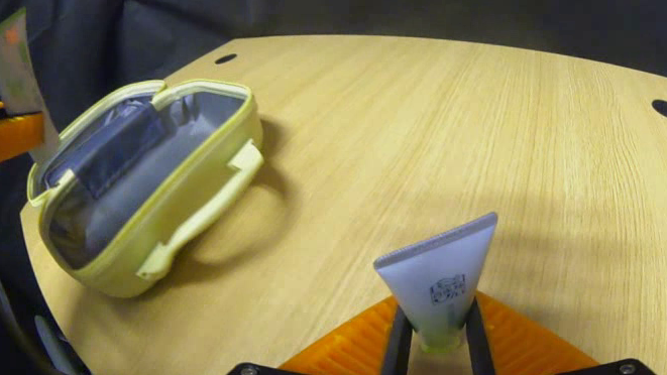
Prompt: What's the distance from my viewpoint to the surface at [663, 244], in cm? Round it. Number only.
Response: 16

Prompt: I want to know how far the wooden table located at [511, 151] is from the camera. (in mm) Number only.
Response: 279

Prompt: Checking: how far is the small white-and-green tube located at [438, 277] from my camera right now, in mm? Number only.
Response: 102

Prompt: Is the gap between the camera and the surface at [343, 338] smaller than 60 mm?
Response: Nope

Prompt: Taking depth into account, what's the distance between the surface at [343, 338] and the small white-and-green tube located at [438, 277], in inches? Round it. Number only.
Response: 2

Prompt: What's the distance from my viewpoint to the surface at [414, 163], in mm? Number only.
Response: 302

